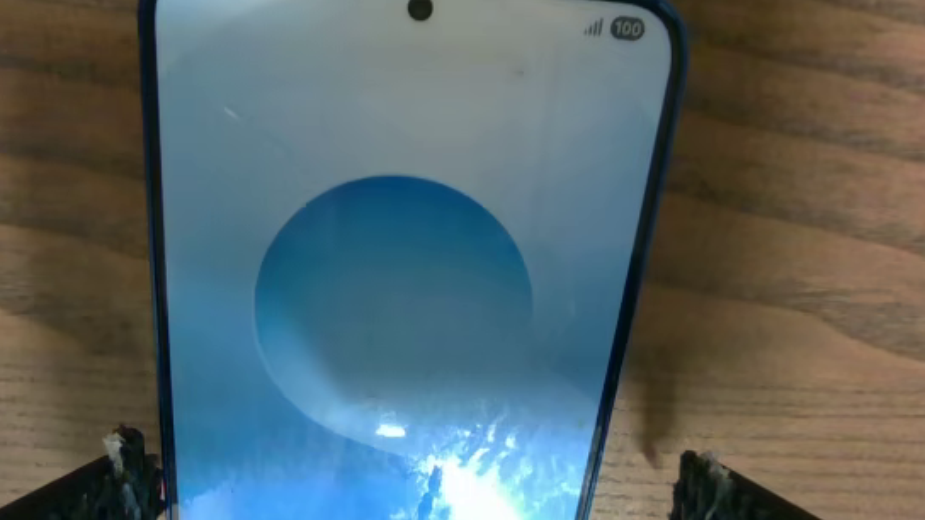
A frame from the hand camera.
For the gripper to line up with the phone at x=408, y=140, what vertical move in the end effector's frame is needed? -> up by 5.7 centimetres
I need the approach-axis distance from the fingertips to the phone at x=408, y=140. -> 1.0 centimetres
